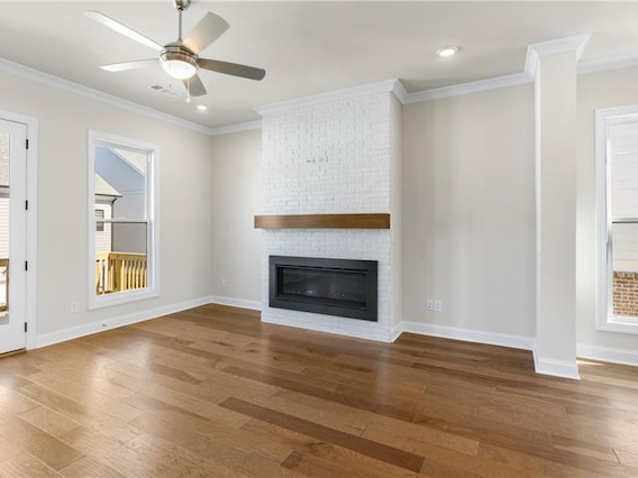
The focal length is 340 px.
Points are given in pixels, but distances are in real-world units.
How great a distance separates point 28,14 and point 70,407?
298cm

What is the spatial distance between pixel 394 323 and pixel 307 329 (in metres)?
1.12

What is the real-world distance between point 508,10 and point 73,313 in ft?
17.0

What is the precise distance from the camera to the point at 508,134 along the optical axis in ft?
12.6

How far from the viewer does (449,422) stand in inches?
92.0

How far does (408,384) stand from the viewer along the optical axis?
114 inches

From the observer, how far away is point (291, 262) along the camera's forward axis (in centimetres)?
455

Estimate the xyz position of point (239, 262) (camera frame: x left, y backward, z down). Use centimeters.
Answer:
(130, -560, 38)

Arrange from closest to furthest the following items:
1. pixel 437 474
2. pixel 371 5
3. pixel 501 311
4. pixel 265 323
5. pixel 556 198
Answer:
1. pixel 437 474
2. pixel 371 5
3. pixel 556 198
4. pixel 501 311
5. pixel 265 323

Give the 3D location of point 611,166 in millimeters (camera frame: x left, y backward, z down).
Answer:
(-2887, -3502, -716)

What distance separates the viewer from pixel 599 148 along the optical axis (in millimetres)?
3488

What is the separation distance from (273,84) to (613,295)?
4188 millimetres

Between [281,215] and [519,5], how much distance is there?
3.13m

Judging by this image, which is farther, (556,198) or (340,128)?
(340,128)

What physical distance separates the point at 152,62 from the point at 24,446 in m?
2.54

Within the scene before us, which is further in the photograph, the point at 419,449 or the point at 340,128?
the point at 340,128

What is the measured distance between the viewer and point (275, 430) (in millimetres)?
2201

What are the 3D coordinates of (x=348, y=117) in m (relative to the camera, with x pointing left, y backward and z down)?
(-0.36, -4.19, -1.48)

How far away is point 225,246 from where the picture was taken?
575cm

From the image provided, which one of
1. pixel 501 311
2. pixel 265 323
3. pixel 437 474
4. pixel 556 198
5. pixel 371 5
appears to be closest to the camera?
pixel 437 474

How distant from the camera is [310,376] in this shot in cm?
301

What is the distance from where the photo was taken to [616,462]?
1.96 meters

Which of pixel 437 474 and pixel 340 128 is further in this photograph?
pixel 340 128
